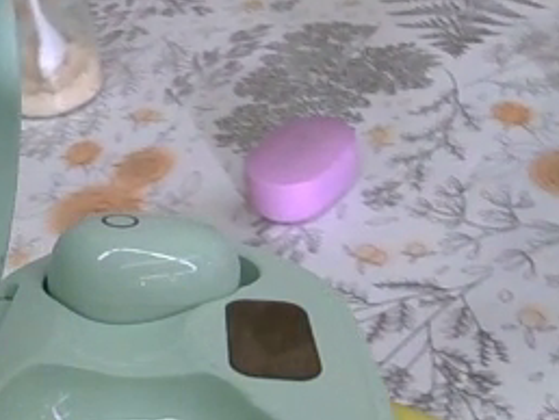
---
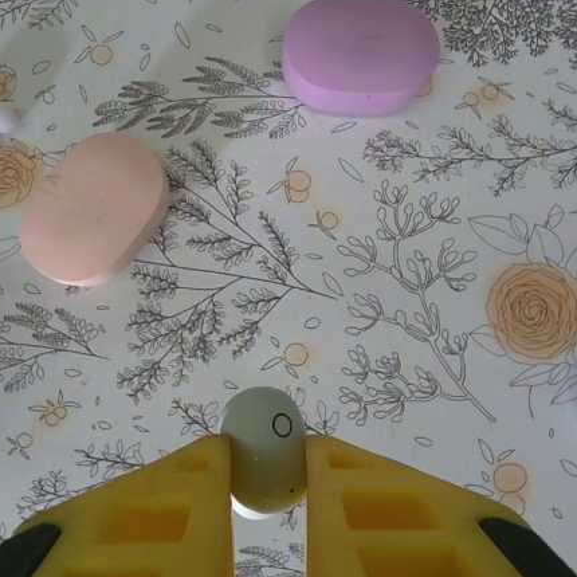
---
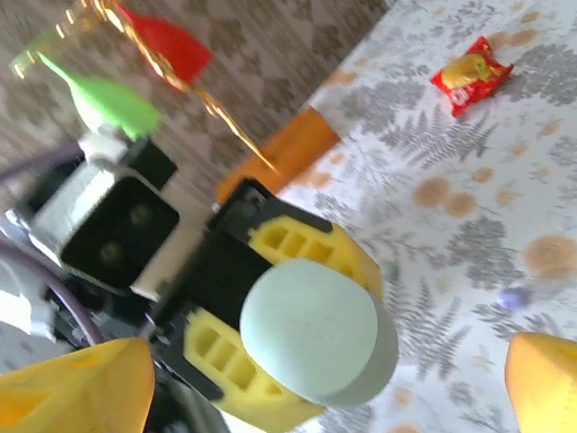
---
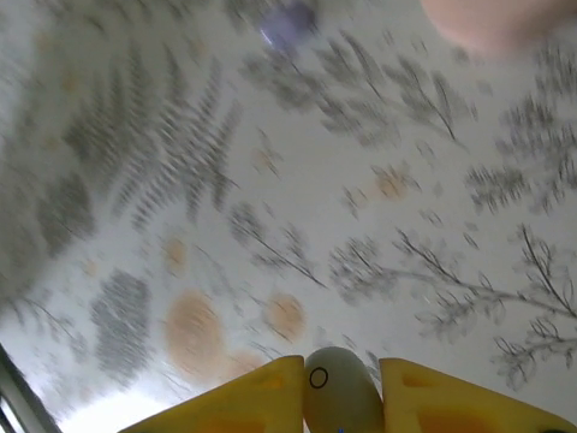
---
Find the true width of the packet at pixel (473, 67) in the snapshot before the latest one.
My estimate is 7.2 cm.

